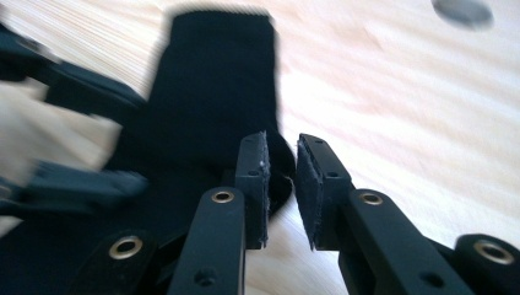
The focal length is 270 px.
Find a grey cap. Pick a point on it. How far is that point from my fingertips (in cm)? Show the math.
Where the fingertips would meet: pixel (280, 163), depth: about 11.2 cm
Grey cap: pixel (462, 12), depth: about 23.4 cm
Forward = object depth - fingertip depth = 23.4 - 11.2 = 12.2 cm
Right of the fingertips: about 17.1 cm
Down from the fingertips: about -12.5 cm
Total distance = sqrt(forward^2 + right^2 + down^2) = sqrt(12.2^2 + 17.1^2 + (-12.5)^2) = 24.4 cm
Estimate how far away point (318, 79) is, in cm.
18.2
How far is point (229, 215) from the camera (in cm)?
6.1
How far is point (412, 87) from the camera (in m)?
0.18
